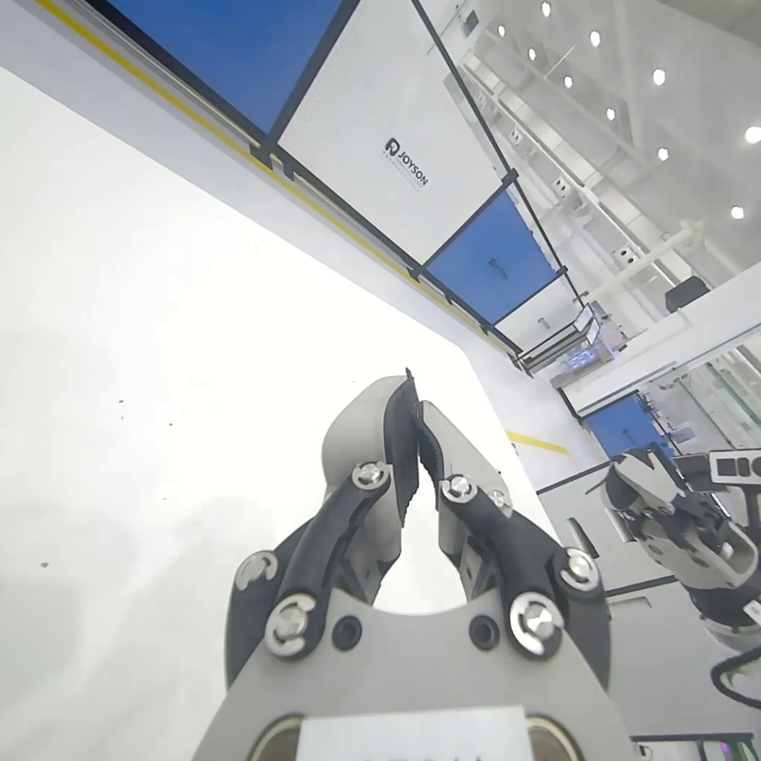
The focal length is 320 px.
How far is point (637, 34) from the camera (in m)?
3.337
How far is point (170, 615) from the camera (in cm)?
16.3
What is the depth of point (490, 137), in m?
2.095
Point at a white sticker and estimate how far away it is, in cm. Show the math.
Position in the image: (464, 733)
Edges: (300, 733), (527, 733)
Apparent span = 527 - 300 = 227 px
True span ~ 3.3 cm
Distance = focal length * true span / apparent span = 320 * 3.3 / 227 = 4.7 cm
